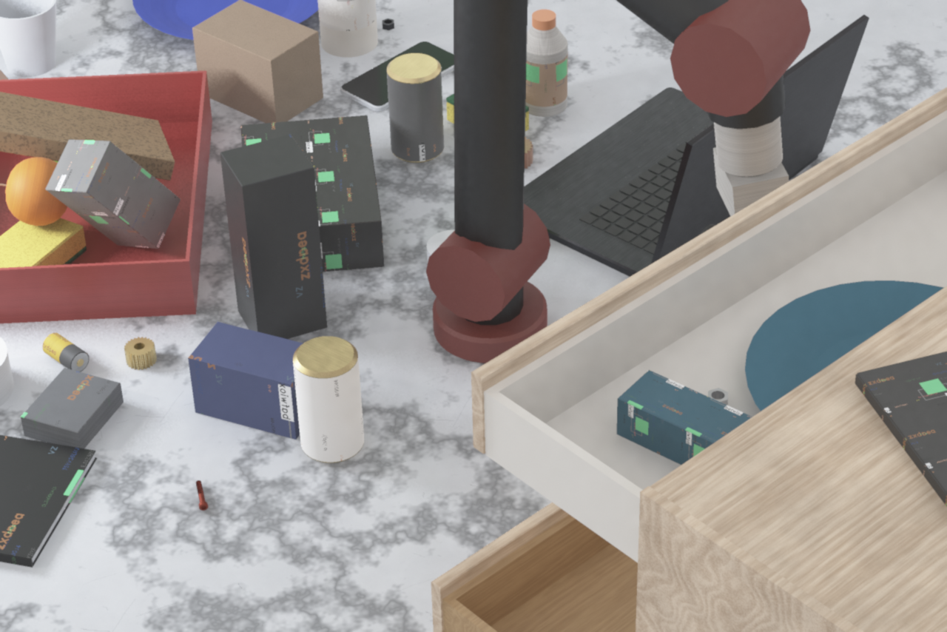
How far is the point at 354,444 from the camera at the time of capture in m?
2.267

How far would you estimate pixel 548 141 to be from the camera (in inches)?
107.69

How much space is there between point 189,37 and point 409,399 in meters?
0.785

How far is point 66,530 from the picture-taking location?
2.203m

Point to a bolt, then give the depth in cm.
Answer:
(201,496), 222.6 cm

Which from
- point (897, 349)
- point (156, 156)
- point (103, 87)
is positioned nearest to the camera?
point (897, 349)

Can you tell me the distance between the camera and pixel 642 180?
264.2 centimetres

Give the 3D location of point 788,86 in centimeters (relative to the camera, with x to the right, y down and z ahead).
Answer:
(35.3, -25.8, 246.0)

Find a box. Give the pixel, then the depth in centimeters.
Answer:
(246,379), 227.7 centimeters

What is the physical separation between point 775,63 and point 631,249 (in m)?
0.552

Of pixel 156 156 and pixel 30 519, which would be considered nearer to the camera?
pixel 30 519

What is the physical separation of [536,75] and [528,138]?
79 mm

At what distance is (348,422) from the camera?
2243 millimetres

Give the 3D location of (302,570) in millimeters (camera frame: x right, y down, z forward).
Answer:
(-168, 249, 2150)

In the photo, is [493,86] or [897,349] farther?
[493,86]

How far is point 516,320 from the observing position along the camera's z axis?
7.863 ft

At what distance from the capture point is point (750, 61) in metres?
1.995

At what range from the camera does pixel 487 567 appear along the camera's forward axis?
1.914 m

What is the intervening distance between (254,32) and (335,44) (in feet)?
0.526
